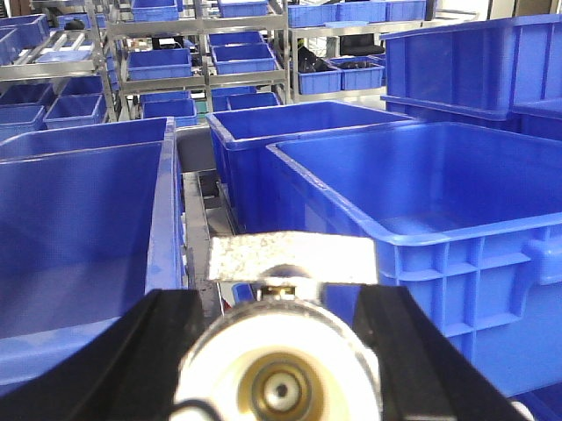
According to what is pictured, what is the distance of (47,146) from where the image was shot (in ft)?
3.245

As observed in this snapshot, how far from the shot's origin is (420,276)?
11.38 inches

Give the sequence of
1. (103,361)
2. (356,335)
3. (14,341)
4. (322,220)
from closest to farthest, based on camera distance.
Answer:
(103,361) < (356,335) < (14,341) < (322,220)

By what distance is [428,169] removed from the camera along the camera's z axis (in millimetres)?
721

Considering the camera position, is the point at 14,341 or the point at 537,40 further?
the point at 537,40

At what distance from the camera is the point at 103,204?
2.006 feet

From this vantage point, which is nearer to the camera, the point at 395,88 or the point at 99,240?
the point at 99,240

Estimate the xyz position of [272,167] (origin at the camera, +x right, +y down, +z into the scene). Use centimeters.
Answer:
(0.2, -3.3, 62.1)

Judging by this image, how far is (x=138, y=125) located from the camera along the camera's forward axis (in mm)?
995

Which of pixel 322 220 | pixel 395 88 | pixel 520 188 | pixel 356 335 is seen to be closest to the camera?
pixel 356 335

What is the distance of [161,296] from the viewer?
0.107m

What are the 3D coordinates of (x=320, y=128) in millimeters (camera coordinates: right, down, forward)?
(130, -168, 1157)

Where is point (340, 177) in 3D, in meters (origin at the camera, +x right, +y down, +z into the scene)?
(0.108, -0.021, 0.682)

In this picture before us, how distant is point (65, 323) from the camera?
0.506 m

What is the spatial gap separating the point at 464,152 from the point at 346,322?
41.5 cm

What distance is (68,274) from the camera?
598mm

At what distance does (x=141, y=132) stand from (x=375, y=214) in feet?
1.902

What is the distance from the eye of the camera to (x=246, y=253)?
10.8 centimetres

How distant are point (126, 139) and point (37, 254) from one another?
445 mm

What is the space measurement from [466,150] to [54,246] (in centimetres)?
62.5

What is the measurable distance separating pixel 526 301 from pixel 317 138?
0.399 metres

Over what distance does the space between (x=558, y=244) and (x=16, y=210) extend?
613 millimetres

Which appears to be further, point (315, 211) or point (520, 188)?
point (520, 188)
